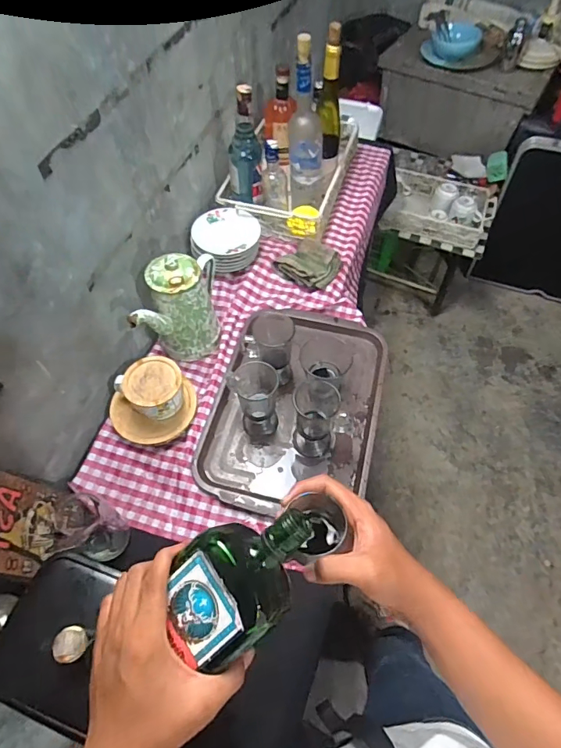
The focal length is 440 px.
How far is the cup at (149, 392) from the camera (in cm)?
80.4
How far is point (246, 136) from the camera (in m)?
0.935
